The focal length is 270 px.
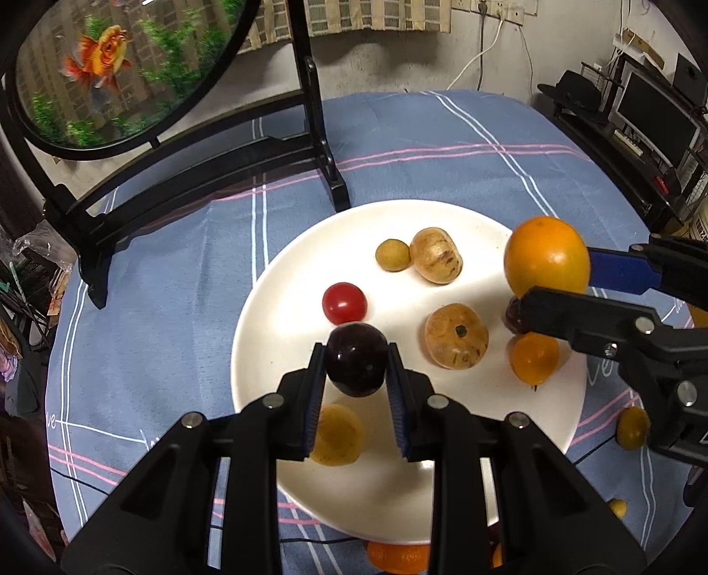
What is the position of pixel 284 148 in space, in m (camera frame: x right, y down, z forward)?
(-0.076, -0.145, 0.268)

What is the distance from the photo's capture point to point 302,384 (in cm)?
8.8

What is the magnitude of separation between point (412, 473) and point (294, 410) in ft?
0.40

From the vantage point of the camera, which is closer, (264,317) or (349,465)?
(349,465)

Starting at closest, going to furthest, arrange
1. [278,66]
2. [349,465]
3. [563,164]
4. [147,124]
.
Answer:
[349,465], [147,124], [563,164], [278,66]

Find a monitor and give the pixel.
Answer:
[654, 119]

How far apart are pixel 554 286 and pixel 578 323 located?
0.065 ft

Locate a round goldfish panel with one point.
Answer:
(105, 66)

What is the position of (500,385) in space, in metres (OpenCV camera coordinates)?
(0.107, 0.076, 0.166)

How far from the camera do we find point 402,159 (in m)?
0.29

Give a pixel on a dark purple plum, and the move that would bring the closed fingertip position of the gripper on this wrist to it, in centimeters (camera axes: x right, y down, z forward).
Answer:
[356,359], offset (0.1, -0.3, -2.6)

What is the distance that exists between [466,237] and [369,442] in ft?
0.58

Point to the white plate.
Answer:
(265, 309)

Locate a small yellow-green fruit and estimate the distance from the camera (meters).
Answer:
[392,254], 0.207 meters

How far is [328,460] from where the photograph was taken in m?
0.13

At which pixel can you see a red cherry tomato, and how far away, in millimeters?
(344, 303), 183 millimeters

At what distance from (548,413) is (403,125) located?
36.8 cm

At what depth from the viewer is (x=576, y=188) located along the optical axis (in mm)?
252

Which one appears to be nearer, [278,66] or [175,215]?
[175,215]

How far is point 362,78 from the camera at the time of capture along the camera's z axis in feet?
2.42

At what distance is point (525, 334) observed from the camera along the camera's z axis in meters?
0.17

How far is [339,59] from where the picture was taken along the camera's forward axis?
26.01 inches

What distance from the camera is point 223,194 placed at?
0.980 feet
